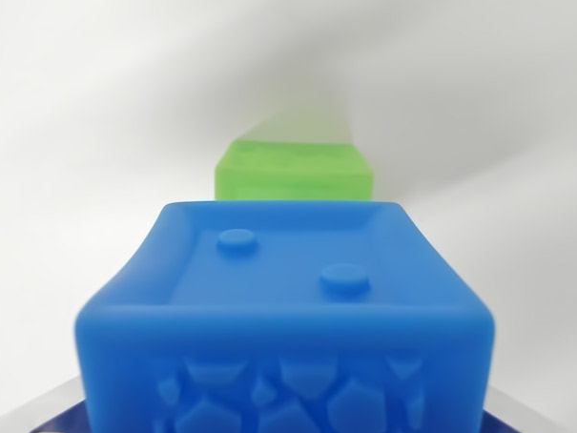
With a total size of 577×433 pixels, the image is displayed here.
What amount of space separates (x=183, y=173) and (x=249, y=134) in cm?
3.4

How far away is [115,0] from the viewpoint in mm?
194

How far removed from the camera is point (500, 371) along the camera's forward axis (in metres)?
0.24

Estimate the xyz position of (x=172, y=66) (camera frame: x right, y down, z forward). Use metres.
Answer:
(-0.048, -0.062, 0.201)

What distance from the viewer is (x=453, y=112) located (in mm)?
205

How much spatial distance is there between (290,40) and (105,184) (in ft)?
0.34

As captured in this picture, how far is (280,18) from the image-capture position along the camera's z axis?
0.20 metres

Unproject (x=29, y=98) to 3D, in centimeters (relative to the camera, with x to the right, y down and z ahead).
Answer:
(-11.0, -5.0, 20.6)

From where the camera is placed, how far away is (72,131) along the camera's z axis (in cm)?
21.0

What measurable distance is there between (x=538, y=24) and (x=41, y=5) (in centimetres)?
19.9

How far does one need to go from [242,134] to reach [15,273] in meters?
0.13

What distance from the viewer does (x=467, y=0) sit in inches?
7.56

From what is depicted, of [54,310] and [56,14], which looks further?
[54,310]

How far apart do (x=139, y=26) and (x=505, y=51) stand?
14.9cm

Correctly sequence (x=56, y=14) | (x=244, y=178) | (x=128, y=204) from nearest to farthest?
(x=244, y=178) → (x=56, y=14) → (x=128, y=204)

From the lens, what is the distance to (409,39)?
0.20 m

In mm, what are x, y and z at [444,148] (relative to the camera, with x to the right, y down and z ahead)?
(68, -30, 210)

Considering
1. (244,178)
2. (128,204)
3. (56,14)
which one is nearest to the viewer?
(244,178)

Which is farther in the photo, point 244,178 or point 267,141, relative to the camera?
point 267,141

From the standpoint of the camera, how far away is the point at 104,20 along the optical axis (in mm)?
196

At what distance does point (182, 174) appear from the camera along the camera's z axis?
215 millimetres

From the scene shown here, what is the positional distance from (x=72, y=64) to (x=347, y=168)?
123 millimetres
